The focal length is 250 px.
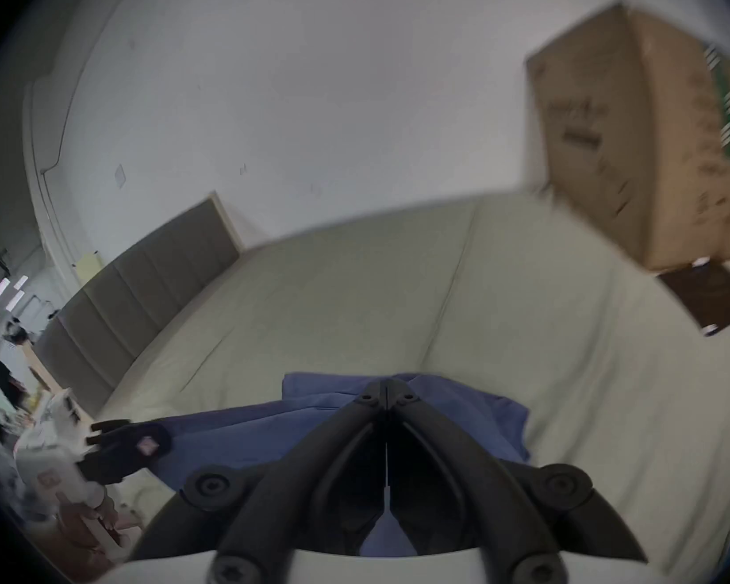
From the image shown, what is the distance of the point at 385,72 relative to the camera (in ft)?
2.169

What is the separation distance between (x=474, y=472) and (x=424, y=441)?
21 mm

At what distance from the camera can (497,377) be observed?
0.894 feet

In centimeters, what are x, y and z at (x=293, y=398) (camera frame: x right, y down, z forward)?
(-10.6, 15.5, 33.7)

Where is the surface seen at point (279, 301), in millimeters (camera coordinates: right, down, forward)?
(-229, 27, 648)

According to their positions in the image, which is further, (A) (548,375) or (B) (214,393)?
(B) (214,393)

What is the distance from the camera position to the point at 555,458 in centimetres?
16.6

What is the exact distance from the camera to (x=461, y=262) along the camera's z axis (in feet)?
1.636

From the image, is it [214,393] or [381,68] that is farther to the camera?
[381,68]

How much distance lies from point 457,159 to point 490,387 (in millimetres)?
823

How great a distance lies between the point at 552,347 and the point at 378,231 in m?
0.640

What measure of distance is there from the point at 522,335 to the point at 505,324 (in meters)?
0.033

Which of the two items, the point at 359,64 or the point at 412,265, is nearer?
the point at 412,265

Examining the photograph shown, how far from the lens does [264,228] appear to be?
123.1 centimetres

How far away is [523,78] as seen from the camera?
20.80 inches

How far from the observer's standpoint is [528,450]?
18.8cm

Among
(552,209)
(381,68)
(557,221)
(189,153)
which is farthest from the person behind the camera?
(189,153)

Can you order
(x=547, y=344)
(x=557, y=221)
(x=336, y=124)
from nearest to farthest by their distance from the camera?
(x=547, y=344)
(x=557, y=221)
(x=336, y=124)

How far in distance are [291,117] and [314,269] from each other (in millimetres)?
674

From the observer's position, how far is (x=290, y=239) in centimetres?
113.5

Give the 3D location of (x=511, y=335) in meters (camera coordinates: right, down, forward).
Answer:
(0.205, 0.064, 0.311)

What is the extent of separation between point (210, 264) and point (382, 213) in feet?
2.819

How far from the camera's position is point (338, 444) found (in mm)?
68
